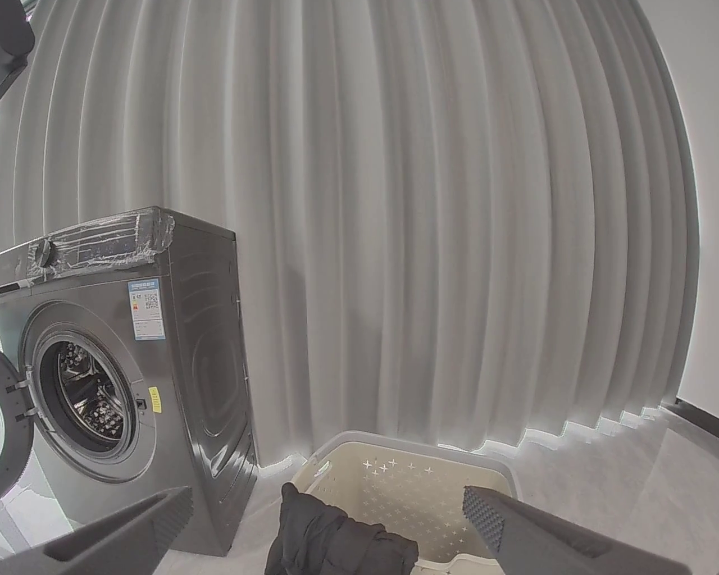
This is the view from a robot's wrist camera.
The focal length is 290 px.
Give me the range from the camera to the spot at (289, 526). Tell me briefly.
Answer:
Roughly 31.8 cm.
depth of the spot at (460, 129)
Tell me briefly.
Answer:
91.2 cm, roughly.
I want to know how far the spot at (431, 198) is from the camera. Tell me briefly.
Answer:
I'd estimate 92.1 cm.
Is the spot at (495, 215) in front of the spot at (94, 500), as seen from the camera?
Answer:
no
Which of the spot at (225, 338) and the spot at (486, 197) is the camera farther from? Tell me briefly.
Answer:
The spot at (486, 197) is the more distant one.
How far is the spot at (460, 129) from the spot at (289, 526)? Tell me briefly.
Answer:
It's about 113.3 cm.
